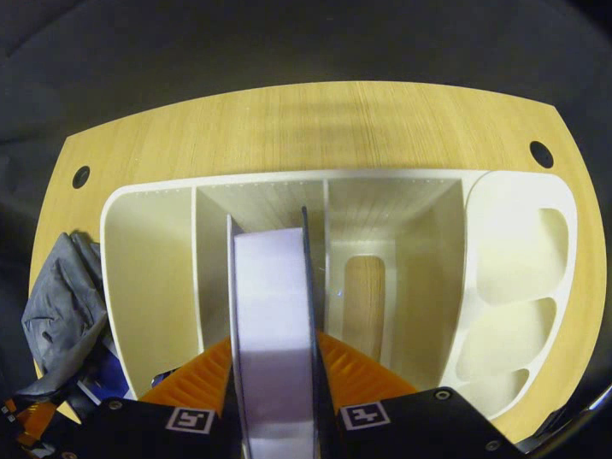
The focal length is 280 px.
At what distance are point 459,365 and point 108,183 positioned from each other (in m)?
0.549

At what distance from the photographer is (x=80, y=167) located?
16.26 inches

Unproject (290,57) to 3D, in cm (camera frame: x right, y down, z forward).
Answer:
(-1.1, -25.5, 29.5)

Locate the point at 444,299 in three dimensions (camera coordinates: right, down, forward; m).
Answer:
(0.097, 0.054, 0.167)

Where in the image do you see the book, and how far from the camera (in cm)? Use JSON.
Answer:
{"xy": [273, 338], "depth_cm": 11.9}

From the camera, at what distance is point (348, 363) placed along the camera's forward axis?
110mm

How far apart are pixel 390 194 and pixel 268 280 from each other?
96mm

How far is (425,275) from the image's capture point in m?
0.213

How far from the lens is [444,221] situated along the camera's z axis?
0.172 meters

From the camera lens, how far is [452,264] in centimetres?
16.1

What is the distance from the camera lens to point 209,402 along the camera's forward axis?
77 mm

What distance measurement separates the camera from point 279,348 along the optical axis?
0.384ft

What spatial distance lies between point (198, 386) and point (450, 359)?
0.146 metres

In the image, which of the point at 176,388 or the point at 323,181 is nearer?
the point at 176,388

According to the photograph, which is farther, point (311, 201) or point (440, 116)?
point (440, 116)

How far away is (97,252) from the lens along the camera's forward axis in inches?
13.62

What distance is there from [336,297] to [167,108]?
449 millimetres

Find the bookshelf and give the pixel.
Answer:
[513, 253]

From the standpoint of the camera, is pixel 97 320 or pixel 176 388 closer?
pixel 176 388
